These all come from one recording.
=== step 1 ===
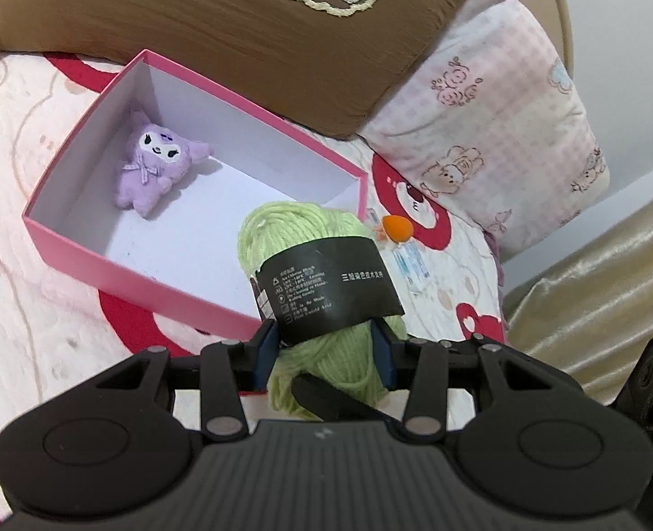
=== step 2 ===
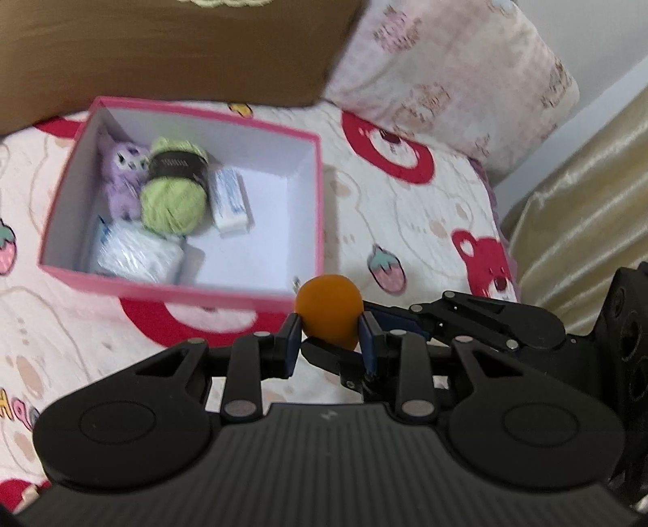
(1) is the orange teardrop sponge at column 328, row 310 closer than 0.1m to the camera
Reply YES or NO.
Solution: NO
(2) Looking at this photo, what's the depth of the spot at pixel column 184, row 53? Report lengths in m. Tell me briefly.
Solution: It's 0.316m away.
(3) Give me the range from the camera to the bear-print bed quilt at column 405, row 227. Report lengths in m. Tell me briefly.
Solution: Around 0.526m.
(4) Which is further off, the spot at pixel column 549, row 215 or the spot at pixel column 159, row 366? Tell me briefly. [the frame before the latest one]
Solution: The spot at pixel column 549, row 215 is deeper.
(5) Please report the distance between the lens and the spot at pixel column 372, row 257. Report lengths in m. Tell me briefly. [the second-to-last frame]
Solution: Estimated at 0.153m.
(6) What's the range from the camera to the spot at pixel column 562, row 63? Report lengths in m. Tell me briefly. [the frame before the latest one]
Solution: About 0.401m from the camera.
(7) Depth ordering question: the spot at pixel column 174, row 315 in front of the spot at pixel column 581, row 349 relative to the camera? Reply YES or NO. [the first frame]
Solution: YES
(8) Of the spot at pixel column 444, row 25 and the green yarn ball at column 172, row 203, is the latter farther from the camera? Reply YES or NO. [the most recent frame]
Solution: NO
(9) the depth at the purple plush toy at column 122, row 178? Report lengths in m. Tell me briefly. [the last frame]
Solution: Somewhere near 0.299m.
